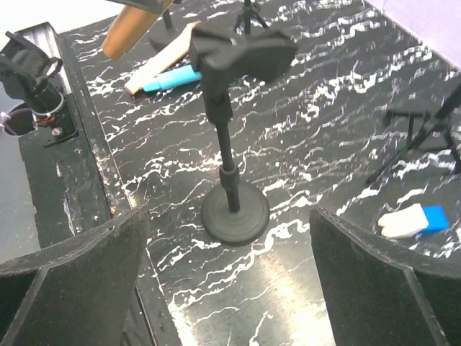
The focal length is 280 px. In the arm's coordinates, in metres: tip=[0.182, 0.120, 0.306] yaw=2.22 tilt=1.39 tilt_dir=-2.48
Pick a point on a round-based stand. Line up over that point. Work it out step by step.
Round-based stand: pixel (234, 228)
Where the gripper would land: (239, 292)
Gap right in the picture ≈ -0.006 m
Gap up in the picture ≈ 0.088 m
Picture right, in the arm's axes = (cos(yaw), sin(yaw)) = (cos(2.22), sin(2.22)) = (-0.605, 0.797)
Picture up, in the arm's axes = (-sin(yaw), cos(yaw)) = (-0.797, -0.605)
Move = gap right * picture right + gap up * picture up = -0.006 * (-0.605, 0.797) + 0.088 * (-0.797, -0.605) = (-0.067, -0.058) m
Goal = tip + move = (0.182, 0.120) + (-0.067, -0.058) = (0.115, 0.062) m
Length of the move = sqrt((-0.067)^2 + (-0.058)^2) = 0.089 m
Lined up already (within 0.02 m)? 0.089 >= 0.02, so no
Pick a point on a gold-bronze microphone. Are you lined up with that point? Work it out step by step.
Gold-bronze microphone: pixel (133, 21)
Where the gripper would land: (239, 292)
Gap right in the picture ≈ -0.106 m
Gap up in the picture ≈ 0.235 m
Picture right, in the arm's axes = (cos(yaw), sin(yaw)) = (cos(2.22), sin(2.22)) = (-0.605, 0.797)
Picture up, in the arm's axes = (-sin(yaw), cos(yaw)) = (-0.797, -0.605)
Move = gap right * picture right + gap up * picture up = -0.106 * (-0.605, 0.797) + 0.235 * (-0.797, -0.605) = (-0.123, -0.227) m
Goal = tip + move = (0.182, 0.120) + (-0.123, -0.227) = (0.059, -0.107) m
Length of the move = sqrt((-0.123)^2 + (-0.227)^2) = 0.258 m
Lined up (within 0.02 m)? 0.258 >= 0.02, so no
